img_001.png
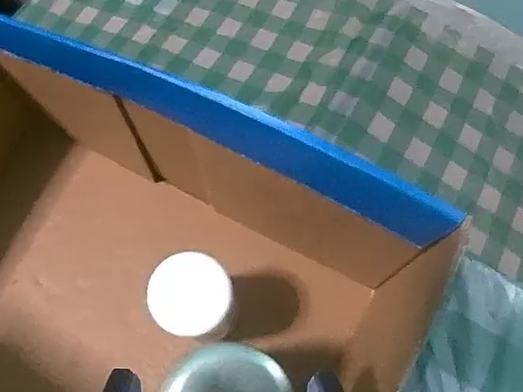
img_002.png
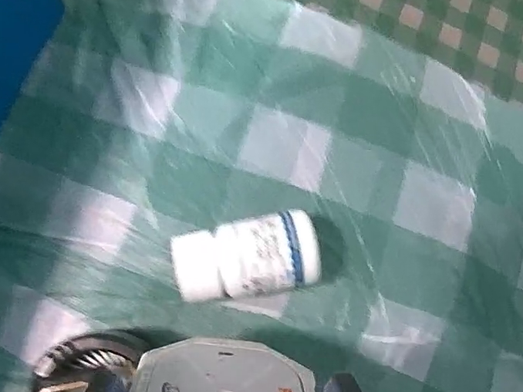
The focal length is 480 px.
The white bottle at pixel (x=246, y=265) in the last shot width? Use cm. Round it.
roughly 3cm
